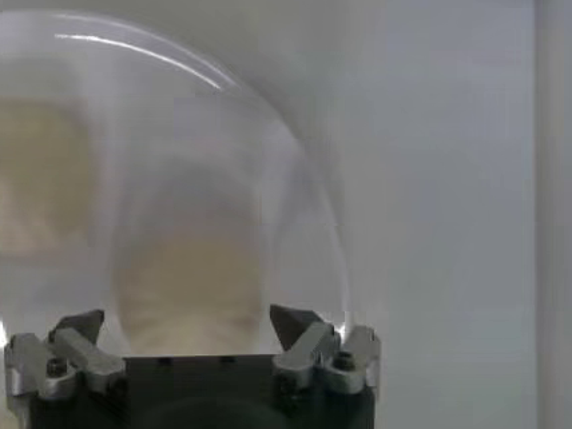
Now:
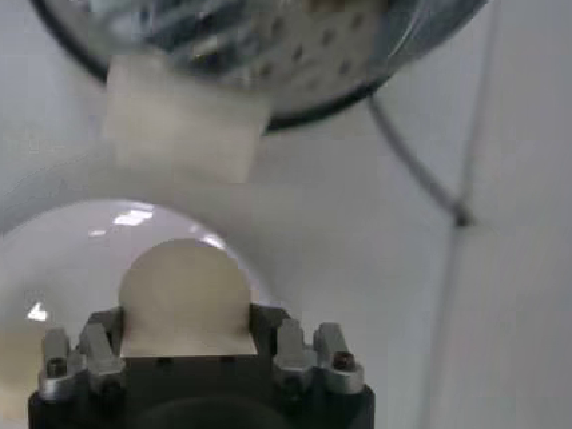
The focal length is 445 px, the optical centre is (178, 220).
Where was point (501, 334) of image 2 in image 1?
out of view
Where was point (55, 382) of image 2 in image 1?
on the gripper
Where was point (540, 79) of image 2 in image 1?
out of view
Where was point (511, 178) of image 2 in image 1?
out of view
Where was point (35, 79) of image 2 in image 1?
out of view
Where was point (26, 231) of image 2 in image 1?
out of view
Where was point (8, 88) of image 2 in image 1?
out of view
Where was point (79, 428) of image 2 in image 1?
on the gripper
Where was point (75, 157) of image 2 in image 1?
out of view
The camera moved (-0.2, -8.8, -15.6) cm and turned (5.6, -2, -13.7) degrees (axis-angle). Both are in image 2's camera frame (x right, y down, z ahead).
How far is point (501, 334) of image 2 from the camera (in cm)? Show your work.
Match in image 1: out of view, so can't triangulate
Depth by eye ≈ 44.6 cm
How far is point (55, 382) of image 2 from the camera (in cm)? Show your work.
Match in image 1: it moves with the camera, so can't triangulate
Depth by eye ≈ 14.6 cm
